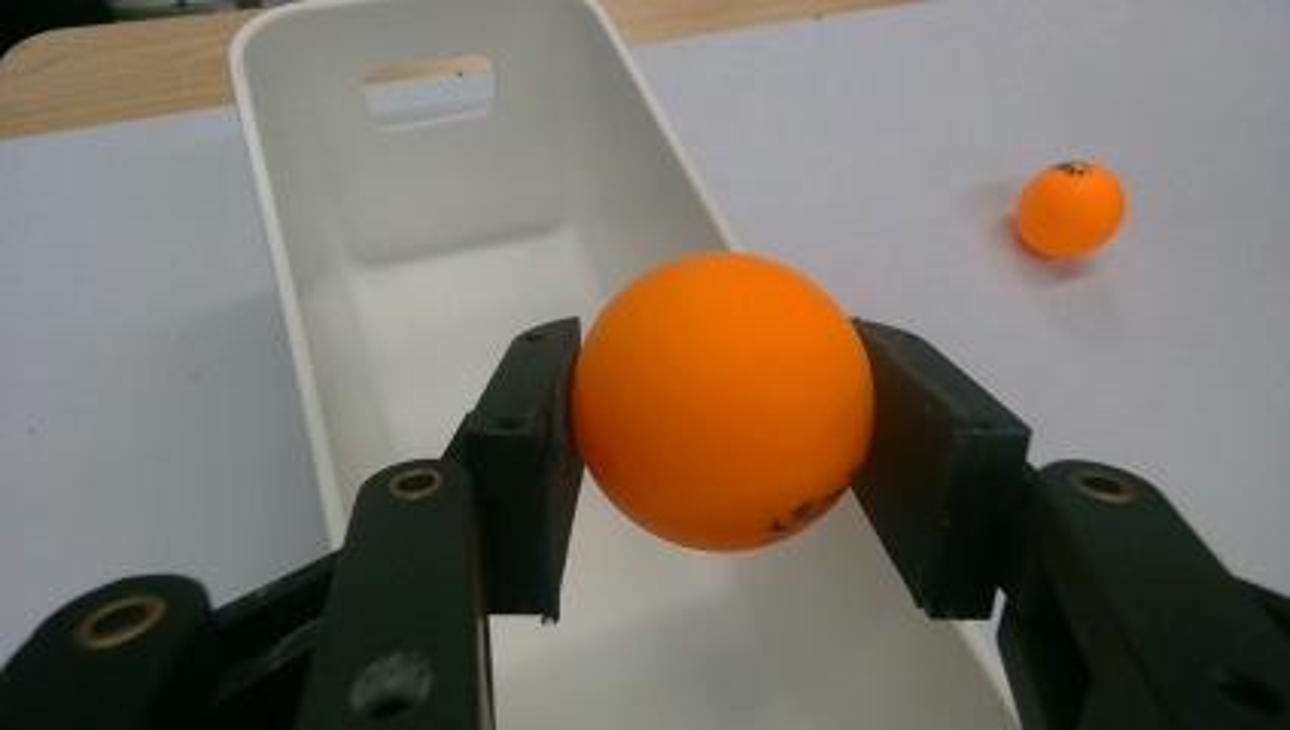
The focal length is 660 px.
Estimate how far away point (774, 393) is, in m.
0.081
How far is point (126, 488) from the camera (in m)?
0.202
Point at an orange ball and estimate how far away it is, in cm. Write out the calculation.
Location: (722, 381)
Opposite edges: (573, 401), (871, 401)
Apparent size = 871 - 573 = 298 px
Real size ≈ 4.0 cm
Depth = focal length · real size / apparent size = 660 · 4.0 / 298 = 8.9 cm
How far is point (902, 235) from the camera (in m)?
0.292
